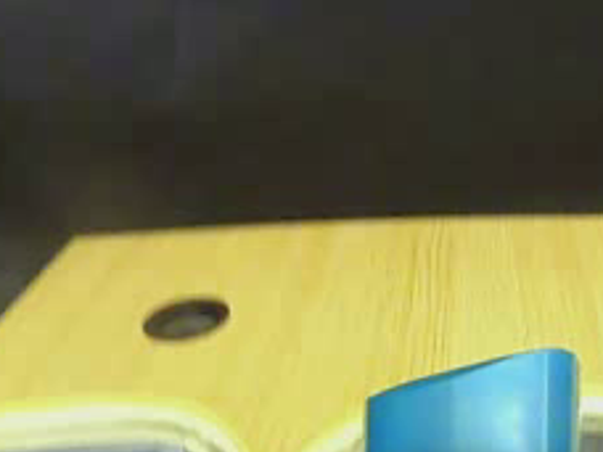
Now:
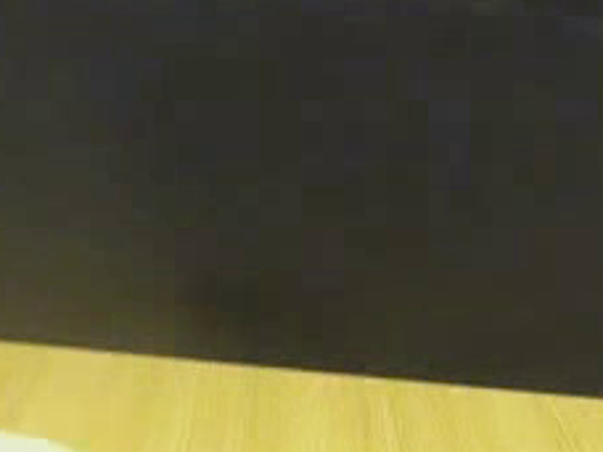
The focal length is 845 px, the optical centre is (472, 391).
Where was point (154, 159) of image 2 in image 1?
[565, 16]
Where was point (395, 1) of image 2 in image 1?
out of view
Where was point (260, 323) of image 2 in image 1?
out of view
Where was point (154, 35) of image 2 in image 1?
out of view
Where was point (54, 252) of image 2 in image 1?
[460, 121]
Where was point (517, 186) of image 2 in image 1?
out of view
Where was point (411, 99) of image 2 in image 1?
out of view
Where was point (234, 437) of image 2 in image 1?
out of view
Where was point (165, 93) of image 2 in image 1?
out of view
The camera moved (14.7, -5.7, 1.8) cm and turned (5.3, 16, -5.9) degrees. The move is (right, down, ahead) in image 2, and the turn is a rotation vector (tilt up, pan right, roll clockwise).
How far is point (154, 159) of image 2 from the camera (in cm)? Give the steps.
In image 1: (565, 16)
Lens distortion: too large to triangulate
Depth by eye ≈ 49.9 cm
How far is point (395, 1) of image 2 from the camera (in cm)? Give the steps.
In image 1: out of view, so can't triangulate
Depth by eye ≈ 45.5 cm
